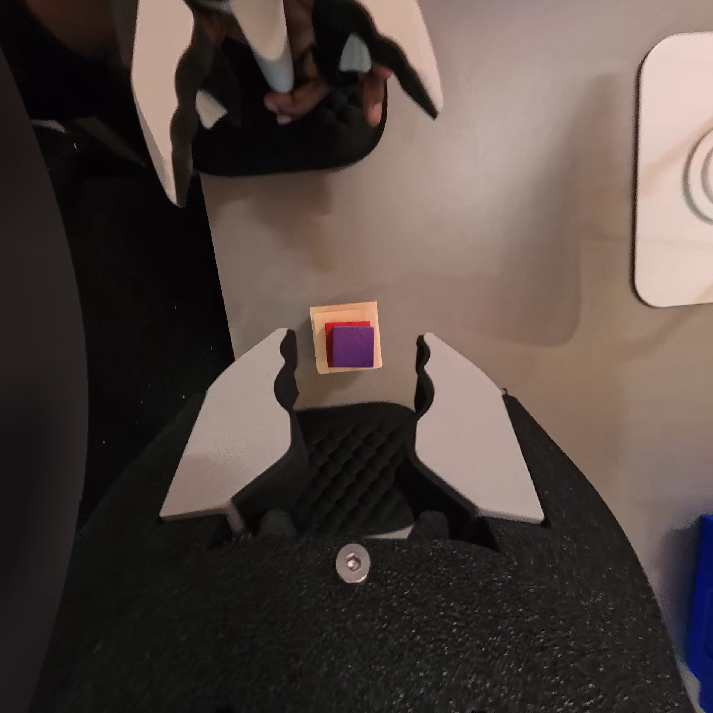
How far do you reckon the spot at [698, 144] is from the spot at [148, 424]? (in m) Leave out the unit.
0.552
What distance separates the spot at [92, 215] from the spot at [515, 142]? (in m) Leave out the unit.
0.374
distance from camera to the spot at [148, 424]? (in m) Leave out the unit.
0.273
